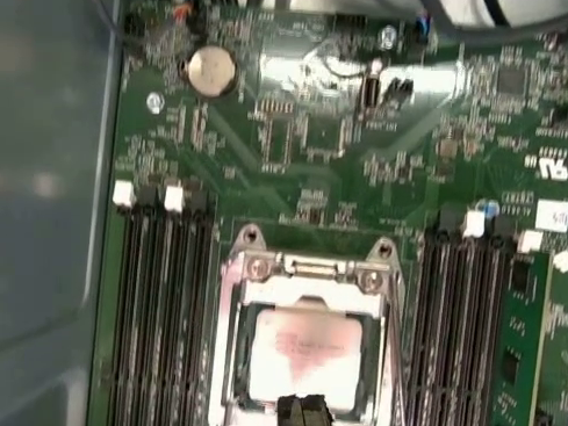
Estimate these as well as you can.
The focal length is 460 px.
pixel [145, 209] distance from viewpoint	18.0 cm
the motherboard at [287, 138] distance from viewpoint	19.3 cm
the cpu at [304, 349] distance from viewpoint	18.3 cm
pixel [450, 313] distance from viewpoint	18.7 cm
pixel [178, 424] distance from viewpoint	19.2 cm
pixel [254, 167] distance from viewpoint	19.3 cm
